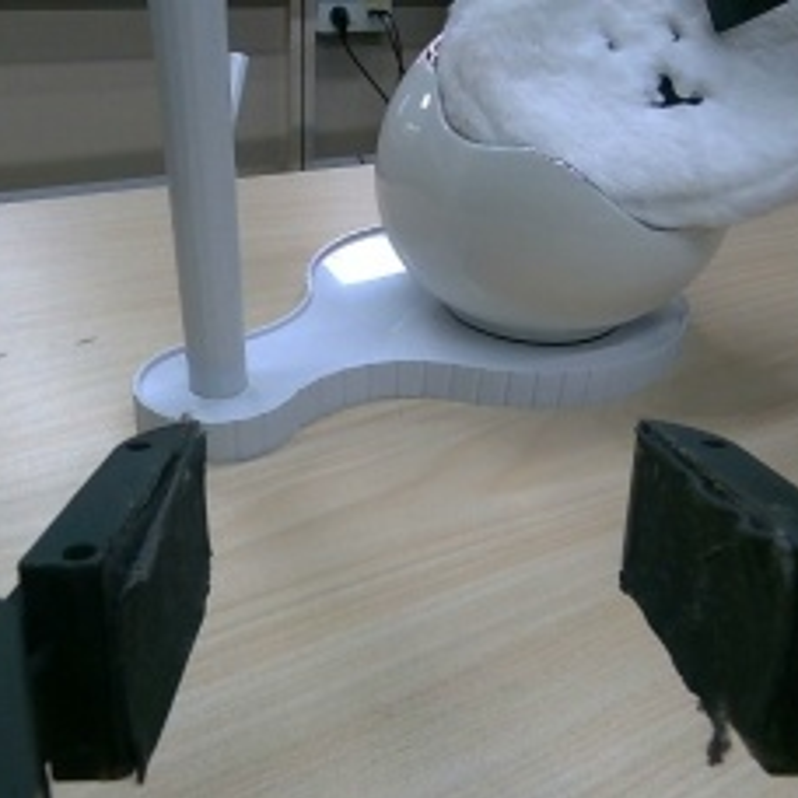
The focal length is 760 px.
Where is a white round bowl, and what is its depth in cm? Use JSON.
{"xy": [530, 229], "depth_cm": 24.7}
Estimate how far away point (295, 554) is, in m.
0.21
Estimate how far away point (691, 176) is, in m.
0.24
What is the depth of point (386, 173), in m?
0.28
